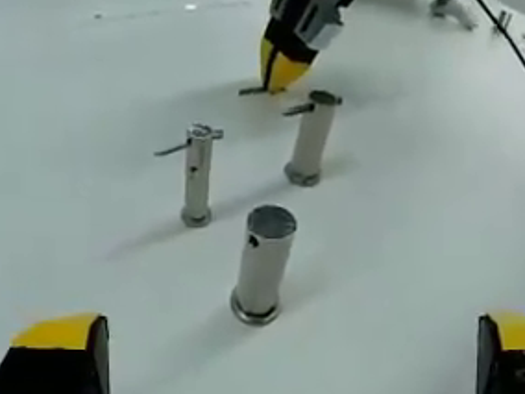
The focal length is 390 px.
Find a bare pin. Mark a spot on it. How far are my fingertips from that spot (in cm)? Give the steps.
Where the fingertips would meet: pixel (297, 332), depth ≈ 11.6 cm
Bare pin: pixel (265, 263), depth ≈ 15.6 cm
Forward = object depth − fingertip depth = 15.6 − 11.6 = 4.0 cm
Right of the fingertips ≈ -1.2 cm
Down from the fingertips ≈ -1.2 cm
Distance = √(forward² + right² + down²) = √(4.0² + (-1.2)² + (-1.2)²) = 4.3 cm
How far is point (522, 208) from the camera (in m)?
0.299
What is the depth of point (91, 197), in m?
0.225
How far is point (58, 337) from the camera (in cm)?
8.4
